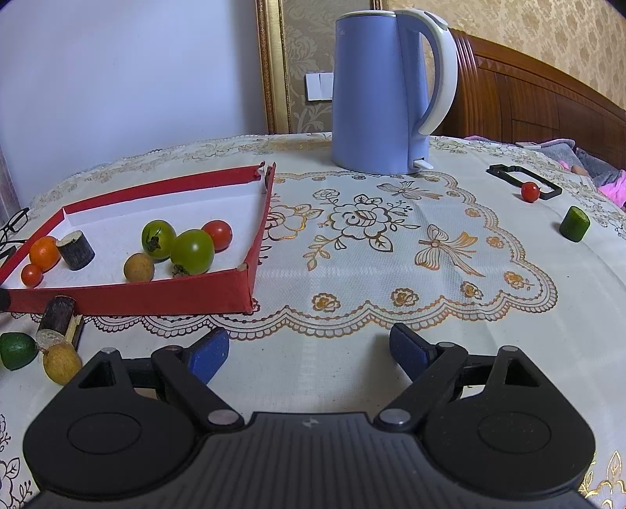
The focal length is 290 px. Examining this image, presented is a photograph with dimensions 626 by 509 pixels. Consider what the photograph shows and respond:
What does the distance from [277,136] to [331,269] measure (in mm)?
472

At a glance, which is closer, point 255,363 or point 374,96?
point 255,363

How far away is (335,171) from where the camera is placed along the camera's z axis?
1.253ft

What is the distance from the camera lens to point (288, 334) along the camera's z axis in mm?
167

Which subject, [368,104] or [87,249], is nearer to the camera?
[87,249]

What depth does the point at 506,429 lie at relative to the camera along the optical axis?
44 millimetres

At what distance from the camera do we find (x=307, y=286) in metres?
0.200

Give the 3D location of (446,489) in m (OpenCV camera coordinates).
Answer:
(0.023, 0.038, 0.034)

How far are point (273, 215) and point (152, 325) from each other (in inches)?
6.30

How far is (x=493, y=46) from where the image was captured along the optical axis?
2.297ft

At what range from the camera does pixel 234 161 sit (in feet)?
1.490

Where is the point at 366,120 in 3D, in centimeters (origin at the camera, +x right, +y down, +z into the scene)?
(7.1, -18.0, 33.8)

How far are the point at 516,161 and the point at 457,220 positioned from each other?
34.1 cm

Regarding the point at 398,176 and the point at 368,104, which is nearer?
the point at 368,104

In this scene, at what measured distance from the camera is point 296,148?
0.498 meters

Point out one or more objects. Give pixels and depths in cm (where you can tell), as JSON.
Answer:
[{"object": "blue kettle", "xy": [377, 90], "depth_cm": 31.1}, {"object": "green cylinder", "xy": [574, 223]}, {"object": "cherry tomato", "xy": [529, 192], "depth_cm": 28.9}, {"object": "yellow longan", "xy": [62, 363]}]

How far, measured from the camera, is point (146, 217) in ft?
0.996

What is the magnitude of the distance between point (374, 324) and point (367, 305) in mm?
16
